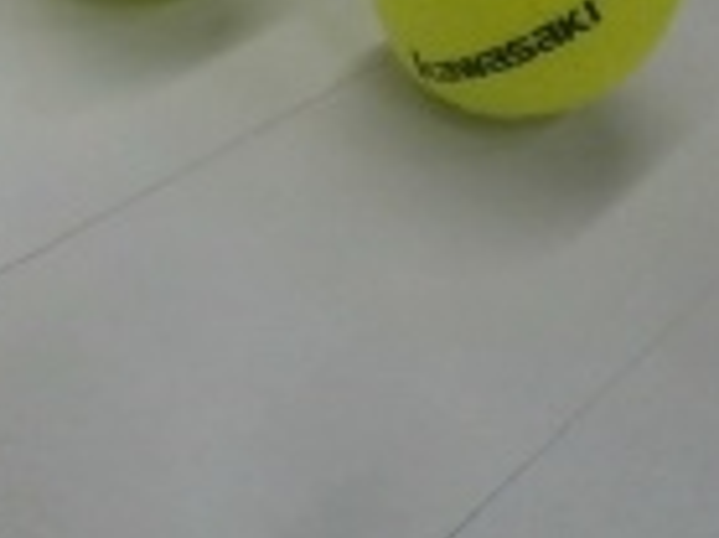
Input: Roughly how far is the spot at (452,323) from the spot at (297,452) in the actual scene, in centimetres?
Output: Roughly 4.4 centimeters
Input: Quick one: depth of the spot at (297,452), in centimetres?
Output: Roughly 18.8 centimeters
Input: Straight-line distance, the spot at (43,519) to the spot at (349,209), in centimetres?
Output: Roughly 9.3 centimeters
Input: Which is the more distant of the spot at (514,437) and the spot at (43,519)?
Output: The spot at (514,437)
